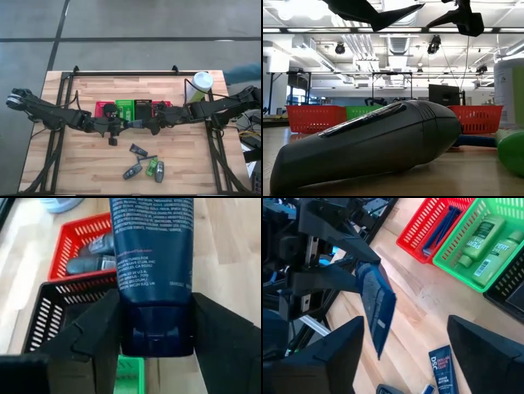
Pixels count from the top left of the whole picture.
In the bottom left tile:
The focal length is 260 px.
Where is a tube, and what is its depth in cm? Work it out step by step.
Location: (149, 223)
Opposite edges: (115, 249), (192, 248)
Span in the image = sqrt((192 - 115)^2 + (249 - 248)^2) = 77 px
Actual span: about 3.2 cm
Distance from the camera = focal length * actual span / span in the image = 260 * 3.2 / 77 = 10.8 cm
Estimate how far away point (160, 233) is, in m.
0.11
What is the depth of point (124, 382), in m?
0.28
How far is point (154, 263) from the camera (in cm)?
10.4
